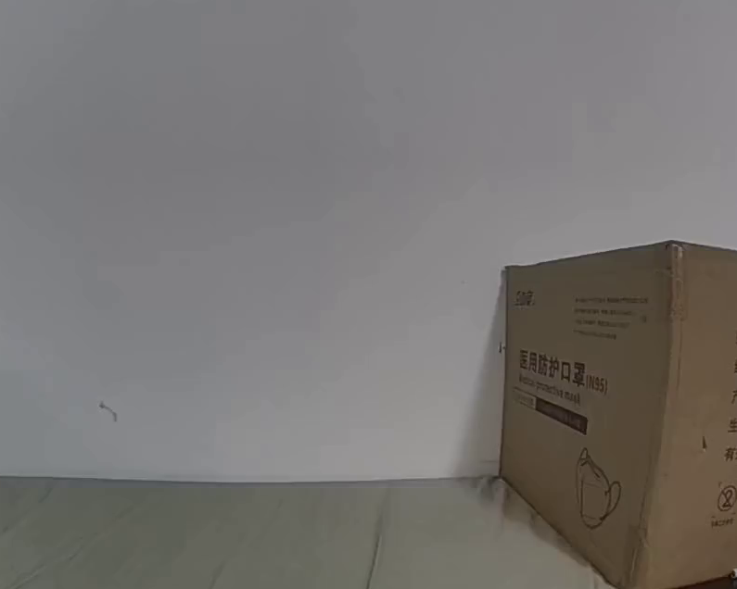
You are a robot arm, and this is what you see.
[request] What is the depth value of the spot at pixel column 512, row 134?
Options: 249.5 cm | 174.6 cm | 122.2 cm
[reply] 122.2 cm
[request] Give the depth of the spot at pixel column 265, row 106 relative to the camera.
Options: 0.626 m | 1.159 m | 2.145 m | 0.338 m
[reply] 1.159 m
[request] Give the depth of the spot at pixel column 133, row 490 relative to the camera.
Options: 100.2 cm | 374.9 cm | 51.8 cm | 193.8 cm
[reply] 100.2 cm
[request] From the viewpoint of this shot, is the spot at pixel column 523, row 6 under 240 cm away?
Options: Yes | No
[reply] Yes
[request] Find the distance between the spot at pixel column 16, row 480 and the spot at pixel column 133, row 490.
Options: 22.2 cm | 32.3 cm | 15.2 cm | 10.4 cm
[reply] 32.3 cm
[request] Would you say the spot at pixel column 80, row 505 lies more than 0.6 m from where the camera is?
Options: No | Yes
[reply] Yes
